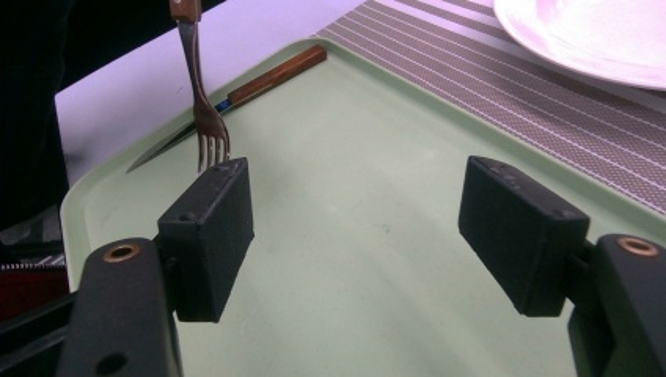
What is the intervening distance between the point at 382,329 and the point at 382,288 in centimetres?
2.0

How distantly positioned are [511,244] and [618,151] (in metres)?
0.165

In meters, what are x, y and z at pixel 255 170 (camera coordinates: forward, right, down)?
(0.253, -0.057, -0.013)

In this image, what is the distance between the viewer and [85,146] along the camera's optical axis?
13.18 inches

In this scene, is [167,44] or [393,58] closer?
[393,58]

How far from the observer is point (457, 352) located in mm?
151

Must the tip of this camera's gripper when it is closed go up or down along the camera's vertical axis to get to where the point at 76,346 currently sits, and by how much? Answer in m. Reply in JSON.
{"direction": "down", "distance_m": 0.017}

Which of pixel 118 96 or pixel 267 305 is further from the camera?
pixel 118 96

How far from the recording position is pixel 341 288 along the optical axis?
0.183 m

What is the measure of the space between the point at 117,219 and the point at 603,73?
33.1 cm

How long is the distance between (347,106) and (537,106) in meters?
0.133

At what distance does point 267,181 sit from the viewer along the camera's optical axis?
0.243m

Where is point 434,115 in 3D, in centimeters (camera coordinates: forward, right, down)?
(23.8, 7.1, -5.1)

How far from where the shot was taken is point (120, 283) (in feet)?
0.203

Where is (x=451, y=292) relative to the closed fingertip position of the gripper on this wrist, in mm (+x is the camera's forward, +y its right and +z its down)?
(55, 50, 45)

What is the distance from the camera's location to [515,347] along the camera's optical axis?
14.7cm

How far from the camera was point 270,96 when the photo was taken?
0.303 meters

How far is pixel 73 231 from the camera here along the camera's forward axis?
0.252 meters

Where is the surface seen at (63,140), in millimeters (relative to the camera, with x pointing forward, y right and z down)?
(352, -279, -50)

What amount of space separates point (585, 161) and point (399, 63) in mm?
159

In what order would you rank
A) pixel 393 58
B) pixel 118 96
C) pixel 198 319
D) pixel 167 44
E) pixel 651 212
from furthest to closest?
pixel 167 44
pixel 118 96
pixel 393 58
pixel 651 212
pixel 198 319

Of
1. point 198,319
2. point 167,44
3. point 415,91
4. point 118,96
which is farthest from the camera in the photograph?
point 167,44

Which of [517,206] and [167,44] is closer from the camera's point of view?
[517,206]

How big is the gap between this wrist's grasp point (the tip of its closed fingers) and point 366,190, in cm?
10.5

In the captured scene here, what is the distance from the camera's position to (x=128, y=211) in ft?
0.855

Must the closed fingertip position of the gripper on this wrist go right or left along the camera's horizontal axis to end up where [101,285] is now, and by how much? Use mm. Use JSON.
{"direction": "left", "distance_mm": 51}

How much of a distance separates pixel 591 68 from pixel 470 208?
152 mm
